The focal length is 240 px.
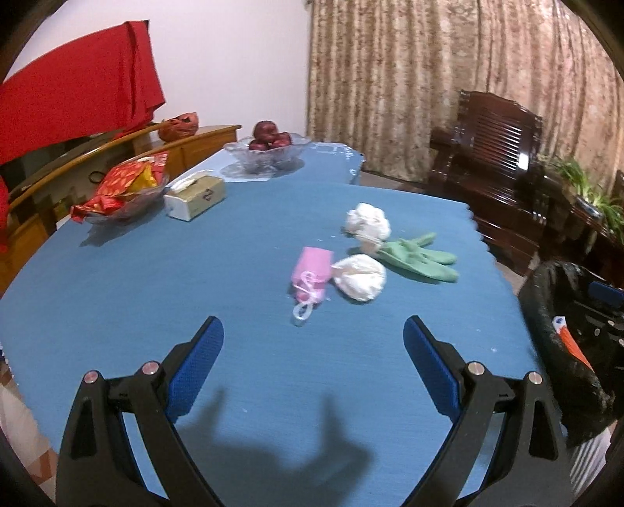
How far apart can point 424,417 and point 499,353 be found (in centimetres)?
13.0

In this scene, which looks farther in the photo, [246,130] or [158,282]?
[246,130]

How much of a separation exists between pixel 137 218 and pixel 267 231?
0.357 m

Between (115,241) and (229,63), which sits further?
(229,63)

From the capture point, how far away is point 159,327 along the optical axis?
0.798 feet

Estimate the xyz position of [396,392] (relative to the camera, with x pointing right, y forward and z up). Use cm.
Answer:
(7.7, 19.0, -12.8)

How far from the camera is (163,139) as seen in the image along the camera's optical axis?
1.092 m

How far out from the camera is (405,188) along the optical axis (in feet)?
6.442

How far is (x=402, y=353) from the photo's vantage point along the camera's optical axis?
0.225 meters

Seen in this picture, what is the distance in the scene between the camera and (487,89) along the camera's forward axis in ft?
3.768

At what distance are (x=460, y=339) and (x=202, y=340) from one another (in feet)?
0.874

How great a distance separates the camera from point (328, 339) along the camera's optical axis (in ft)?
0.798

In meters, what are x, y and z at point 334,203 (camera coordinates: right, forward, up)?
(0.043, 0.493, 0.110)

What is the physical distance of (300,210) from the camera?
1.537 feet

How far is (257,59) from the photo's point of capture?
1.516 meters

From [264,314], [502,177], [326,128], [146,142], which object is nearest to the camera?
[264,314]

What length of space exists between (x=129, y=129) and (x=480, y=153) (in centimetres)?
221.4

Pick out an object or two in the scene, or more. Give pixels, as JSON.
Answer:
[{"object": "green plant", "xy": [585, 187]}]
